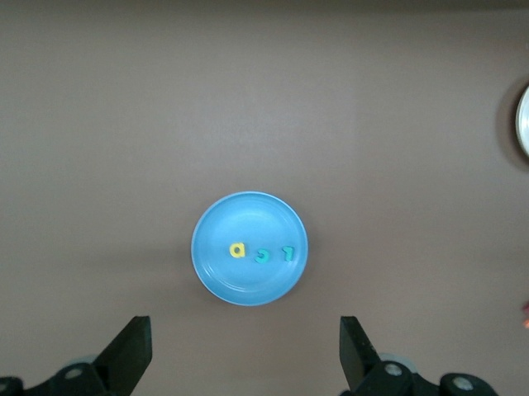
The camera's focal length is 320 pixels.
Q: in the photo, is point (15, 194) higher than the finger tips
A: yes
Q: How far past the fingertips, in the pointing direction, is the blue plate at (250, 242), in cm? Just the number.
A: 39.8
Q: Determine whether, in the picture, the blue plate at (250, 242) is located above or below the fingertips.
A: above
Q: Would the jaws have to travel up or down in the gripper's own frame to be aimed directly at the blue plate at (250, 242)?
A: down
